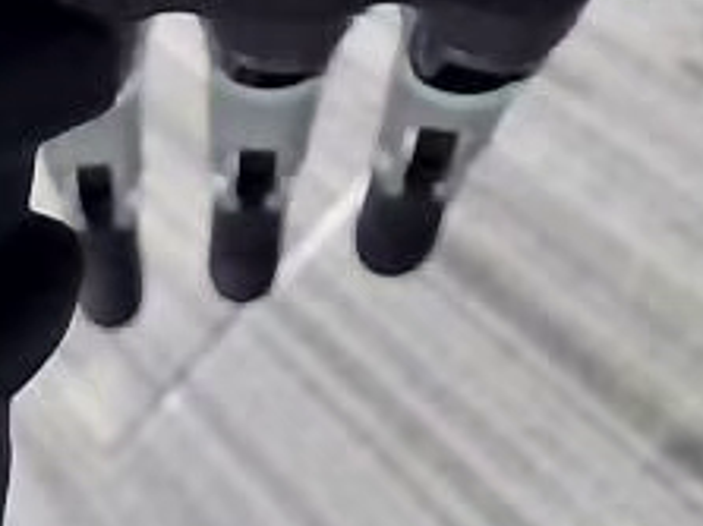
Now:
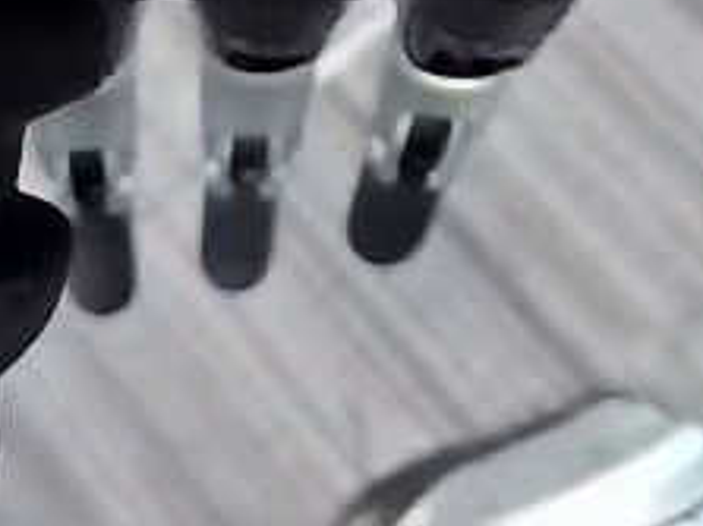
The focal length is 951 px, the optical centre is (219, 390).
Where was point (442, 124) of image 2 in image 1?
on the gripper
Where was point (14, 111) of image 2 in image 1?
on the gripper
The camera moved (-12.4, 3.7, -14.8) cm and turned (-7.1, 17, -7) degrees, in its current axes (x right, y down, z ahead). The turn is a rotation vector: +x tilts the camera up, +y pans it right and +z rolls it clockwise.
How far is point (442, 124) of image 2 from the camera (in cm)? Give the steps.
Match in image 1: it moves with the camera, so can't triangulate
Depth ≈ 15.2 cm
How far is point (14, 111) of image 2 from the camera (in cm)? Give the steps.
Match in image 1: it moves with the camera, so can't triangulate
Depth ≈ 5.8 cm
